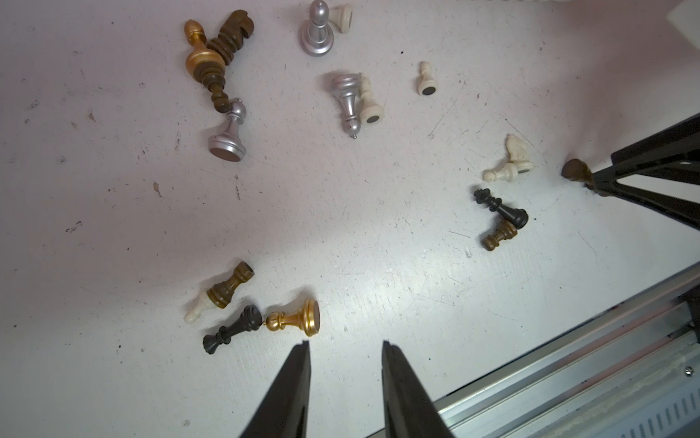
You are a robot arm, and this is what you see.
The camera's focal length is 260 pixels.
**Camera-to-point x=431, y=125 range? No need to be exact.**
0.22 m

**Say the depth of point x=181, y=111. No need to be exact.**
0.19 m

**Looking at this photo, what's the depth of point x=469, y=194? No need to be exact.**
0.23 m

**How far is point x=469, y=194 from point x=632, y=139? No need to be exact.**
0.18 m

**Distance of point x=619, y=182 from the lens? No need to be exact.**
0.22 m

